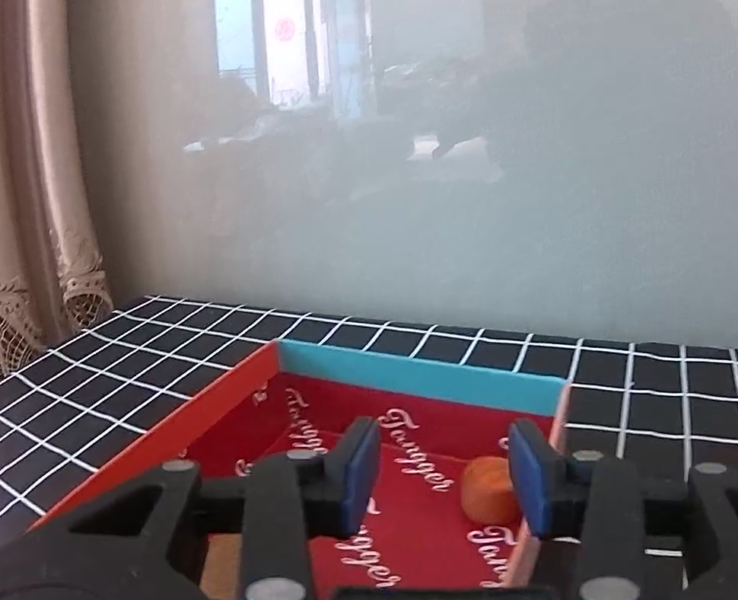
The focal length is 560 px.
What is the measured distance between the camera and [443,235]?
0.48 m

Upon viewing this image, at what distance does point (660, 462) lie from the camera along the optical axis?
26.7 centimetres

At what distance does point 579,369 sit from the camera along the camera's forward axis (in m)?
0.37

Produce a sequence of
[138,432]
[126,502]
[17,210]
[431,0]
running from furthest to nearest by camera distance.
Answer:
[17,210] → [431,0] → [138,432] → [126,502]

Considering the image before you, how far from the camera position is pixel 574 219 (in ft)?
1.38

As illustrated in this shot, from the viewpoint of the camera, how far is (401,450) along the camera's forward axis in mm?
307

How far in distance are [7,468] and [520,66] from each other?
470 mm

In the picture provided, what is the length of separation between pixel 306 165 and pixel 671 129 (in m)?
0.32

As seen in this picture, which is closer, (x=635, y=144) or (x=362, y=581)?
(x=362, y=581)

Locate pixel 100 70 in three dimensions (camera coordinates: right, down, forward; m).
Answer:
(-0.336, -0.274, 0.596)

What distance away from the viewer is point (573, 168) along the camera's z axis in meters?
0.41

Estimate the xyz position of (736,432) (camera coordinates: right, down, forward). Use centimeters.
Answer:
(21.3, 8.0, 27.5)

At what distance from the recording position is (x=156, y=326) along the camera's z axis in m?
0.52

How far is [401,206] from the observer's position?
0.49 meters

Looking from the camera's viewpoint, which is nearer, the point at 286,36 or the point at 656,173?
the point at 656,173

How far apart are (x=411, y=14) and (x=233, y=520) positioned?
43.4cm

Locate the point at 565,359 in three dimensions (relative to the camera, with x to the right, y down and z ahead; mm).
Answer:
(139, 43, 385)

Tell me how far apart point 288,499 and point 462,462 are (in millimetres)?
228

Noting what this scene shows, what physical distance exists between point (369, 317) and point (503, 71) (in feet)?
0.76

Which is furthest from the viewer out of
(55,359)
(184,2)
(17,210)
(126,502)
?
(17,210)

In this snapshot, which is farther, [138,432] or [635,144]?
[635,144]

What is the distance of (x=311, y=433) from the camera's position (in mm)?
332

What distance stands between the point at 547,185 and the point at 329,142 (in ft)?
0.65
